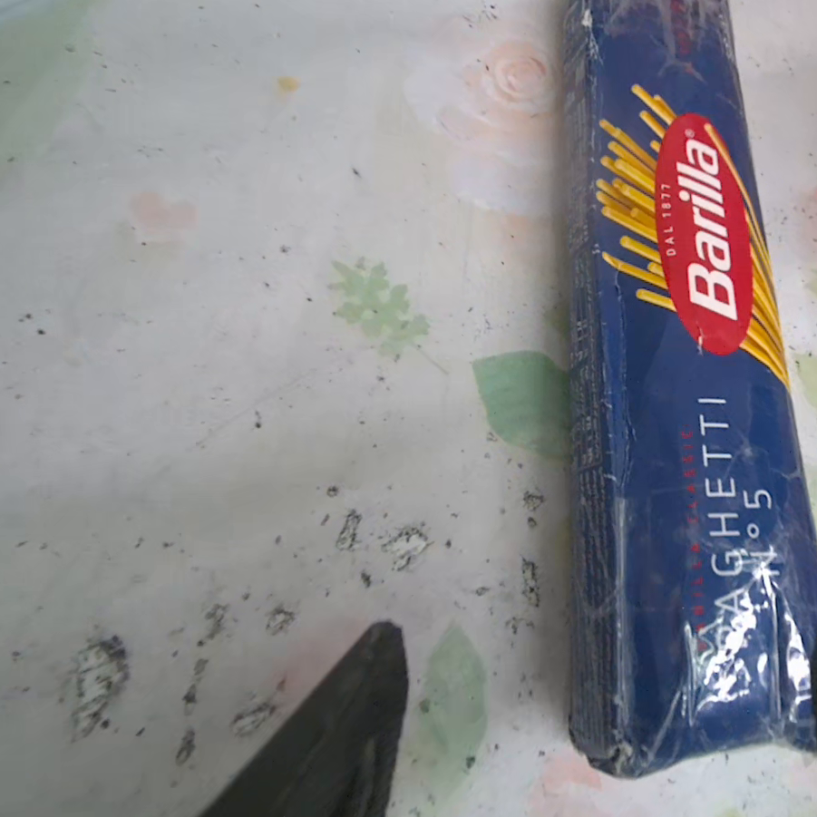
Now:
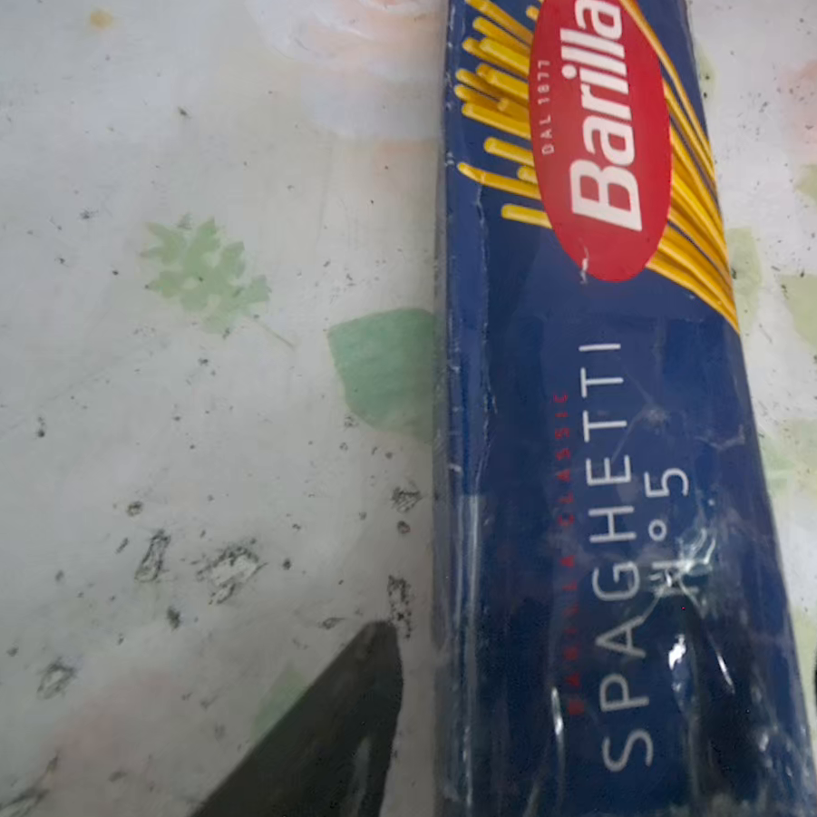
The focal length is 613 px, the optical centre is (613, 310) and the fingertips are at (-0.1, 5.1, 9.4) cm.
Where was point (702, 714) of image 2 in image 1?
[780, 656]
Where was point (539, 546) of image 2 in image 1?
[674, 536]
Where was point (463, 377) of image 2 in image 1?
[614, 413]
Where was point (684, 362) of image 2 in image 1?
[765, 416]
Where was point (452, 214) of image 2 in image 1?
[599, 291]
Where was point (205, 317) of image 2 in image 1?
[380, 343]
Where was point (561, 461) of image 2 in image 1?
[689, 479]
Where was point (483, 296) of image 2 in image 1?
[623, 355]
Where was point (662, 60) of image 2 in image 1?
[743, 193]
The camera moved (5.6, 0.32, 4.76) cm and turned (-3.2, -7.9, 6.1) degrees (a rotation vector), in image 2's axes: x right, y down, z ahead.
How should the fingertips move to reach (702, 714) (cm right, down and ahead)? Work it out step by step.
In image 1: (780, 656)
Lens distortion: small
With the camera's turn undone = (780, 656) rotated by (3.2, 7.9, -6.1) degrees = (904, 604)
Parallax in x = 904 - 702 = 202 px
Pixels from centre = 904 - 613 = 291 px
Depth = (focal length · move right - pixels from centre · move ahead) / parallax = (613 · 5.6 - 291 · 4.76) / 202 = (3432.8 - 1385.16) / 202 = 2047.64 / 202 = 10.1 cm
Right of the camera ≈ 1.5 cm
Down from the camera ≈ 6.2 cm
From the fingertips = (right, down, depth) - fingertips = (1.5, 6.2, 10.1) - (-0.1, 5.1, 9.4) = (1.6, 1.1, 0.7) cm
Would closing now pinch that exact spot? maybe
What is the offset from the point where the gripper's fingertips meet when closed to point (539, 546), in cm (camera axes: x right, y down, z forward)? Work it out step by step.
In image 1: (674, 536)
Lens distortion: small
With the camera's turn undone = (674, 536) rotated by (3.2, 7.9, -6.1) degrees = (781, 491)
Parallax in x = 781 - 539 = 242 px
Pixels from centre = 781 - 613 = 168 px
Depth = (focal length · move right - pixels from centre · move ahead) / parallax = (613 · 5.6 - 168 · 4.76) / 242 = (3432.8 - 799.68) / 242 = 2633.12 / 242 = 10.9 cm
Right of the camera ≈ -1.3 cm
Down from the camera ≈ 3.9 cm
From the fingertips = (right, down, depth) - fingertips = (-1.3, 3.9, 10.9) - (-0.1, 5.1, 9.4) = (-1.2, -1.2, 1.5) cm
Would closing now pinch that exact spot? no
